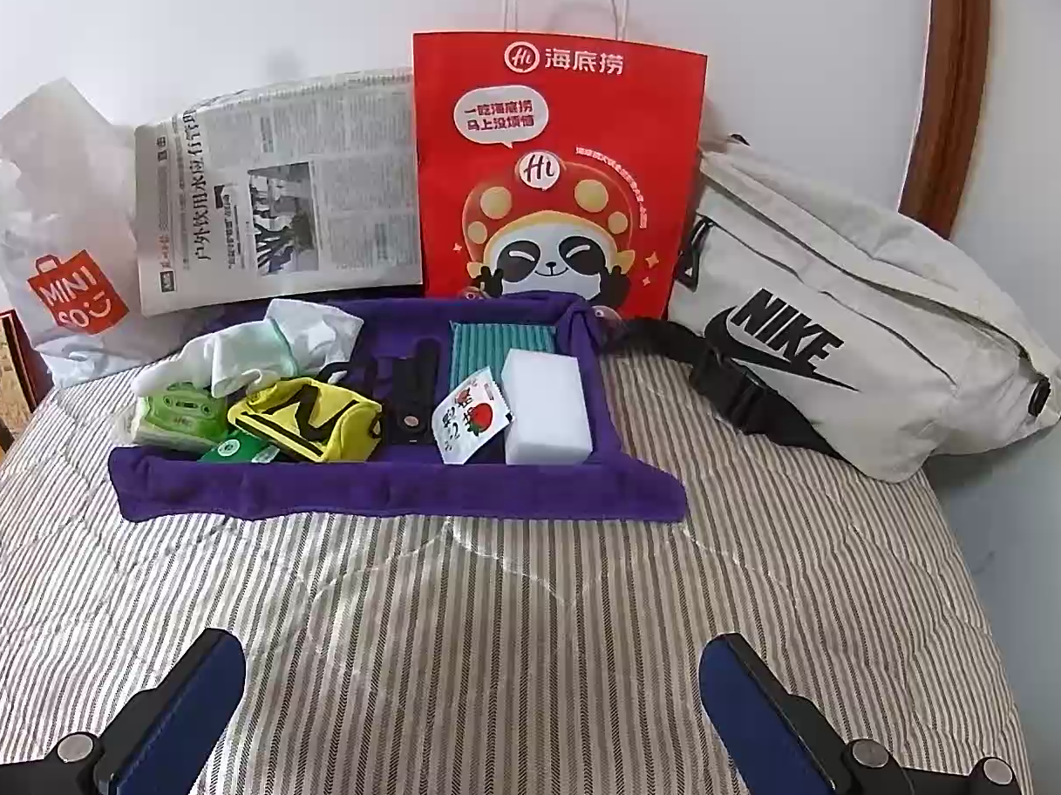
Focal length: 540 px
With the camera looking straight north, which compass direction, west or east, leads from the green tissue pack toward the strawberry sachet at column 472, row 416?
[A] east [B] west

A

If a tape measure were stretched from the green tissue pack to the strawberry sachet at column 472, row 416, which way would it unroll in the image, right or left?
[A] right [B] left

A

